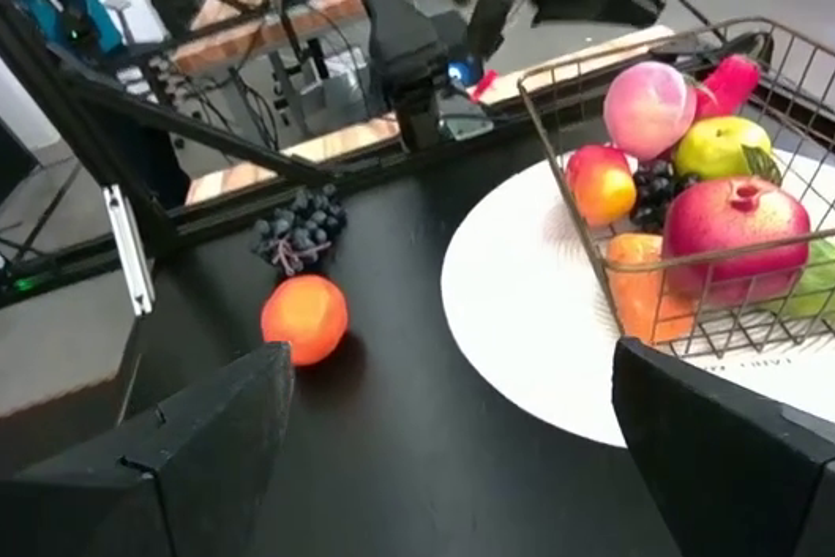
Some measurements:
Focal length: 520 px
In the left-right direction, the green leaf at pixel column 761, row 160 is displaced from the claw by 10.0 inches right.
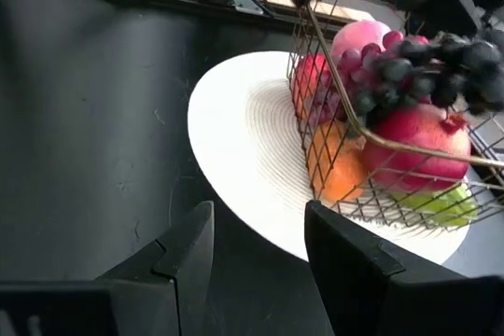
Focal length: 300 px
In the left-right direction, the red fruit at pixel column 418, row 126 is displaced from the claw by 5.1 inches right.
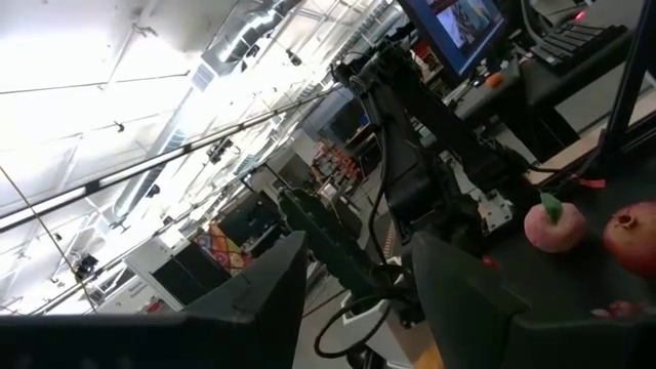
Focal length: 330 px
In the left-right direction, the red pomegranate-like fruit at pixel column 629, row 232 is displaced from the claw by 11.5 inches right.
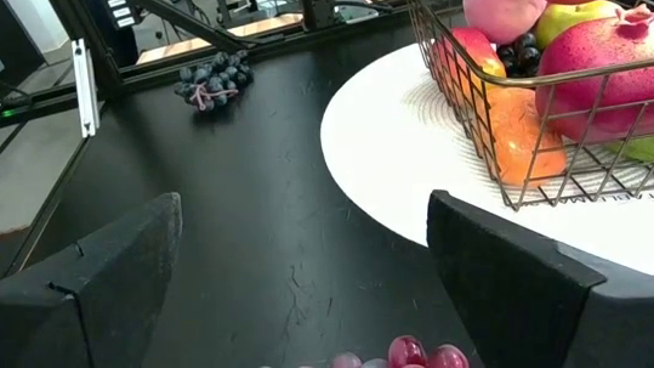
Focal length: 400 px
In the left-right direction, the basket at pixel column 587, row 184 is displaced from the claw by 8.6 inches right.
